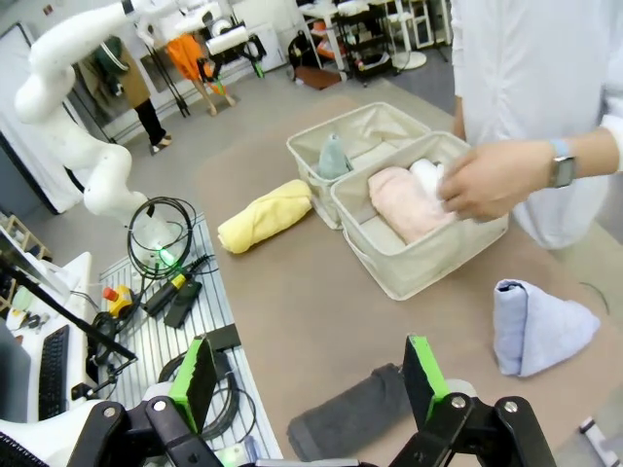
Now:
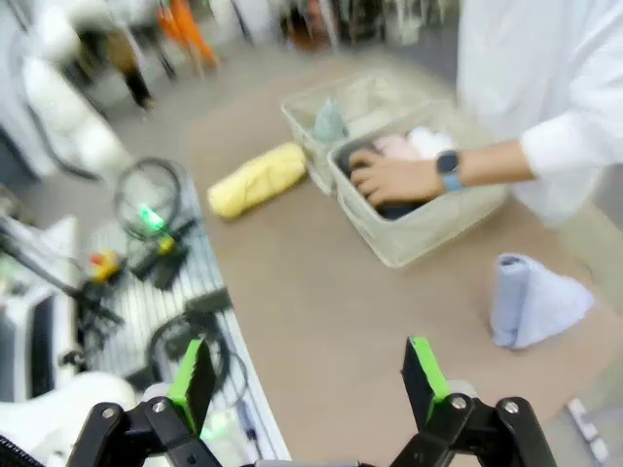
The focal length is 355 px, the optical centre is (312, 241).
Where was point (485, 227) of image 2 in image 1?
[489, 255]
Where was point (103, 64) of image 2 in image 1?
[118, 101]
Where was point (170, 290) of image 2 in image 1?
[183, 328]
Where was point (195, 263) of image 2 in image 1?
[206, 301]
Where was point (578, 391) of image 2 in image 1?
[588, 415]
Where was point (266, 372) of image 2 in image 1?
[272, 405]
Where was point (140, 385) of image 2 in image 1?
hidden
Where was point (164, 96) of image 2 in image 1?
[179, 135]
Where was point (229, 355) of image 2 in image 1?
[238, 392]
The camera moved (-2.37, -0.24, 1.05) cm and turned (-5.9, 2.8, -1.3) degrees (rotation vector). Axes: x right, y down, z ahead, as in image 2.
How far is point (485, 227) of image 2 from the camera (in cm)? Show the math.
In image 1: (489, 255)
Lens distortion: too large to triangulate
Estimated depth ≈ 61.9 cm
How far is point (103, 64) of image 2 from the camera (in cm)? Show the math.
In image 1: (118, 101)
Lens distortion: too large to triangulate
Estimated depth ≈ 307.9 cm
